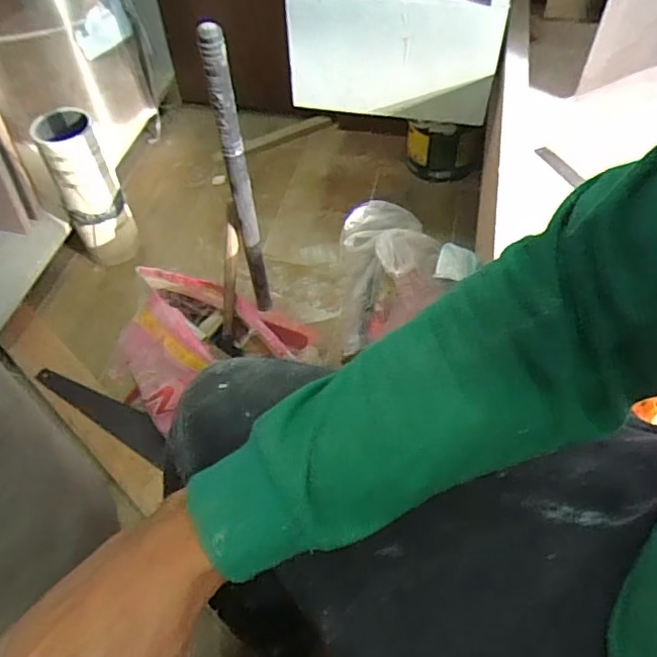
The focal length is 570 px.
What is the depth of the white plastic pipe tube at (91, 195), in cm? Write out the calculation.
Edges: (52, 111), (122, 263)
True span ≈ 33.6 cm
Apparent span = sqrt((122 - 52)^2 + (263 - 111)^2) = 167 px
Depth = focal length * true span / apparent span = 570 * 33.6 / 167 = 114.7 cm
